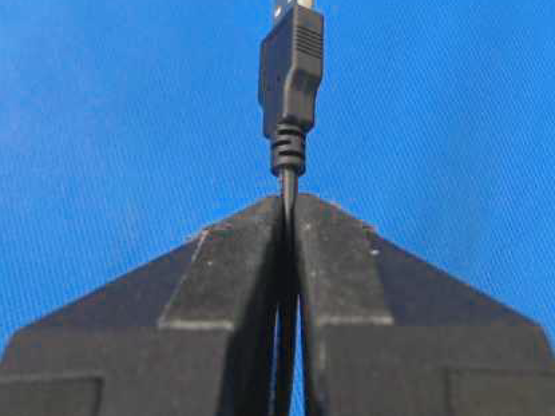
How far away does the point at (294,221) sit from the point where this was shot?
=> 13.8 cm.
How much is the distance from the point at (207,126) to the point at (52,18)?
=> 5.9 cm.
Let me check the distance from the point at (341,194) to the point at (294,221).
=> 10.6 cm.
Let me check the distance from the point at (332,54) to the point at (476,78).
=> 4.5 cm.
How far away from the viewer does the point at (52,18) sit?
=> 26.0 cm.
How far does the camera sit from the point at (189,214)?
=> 23.7 cm.
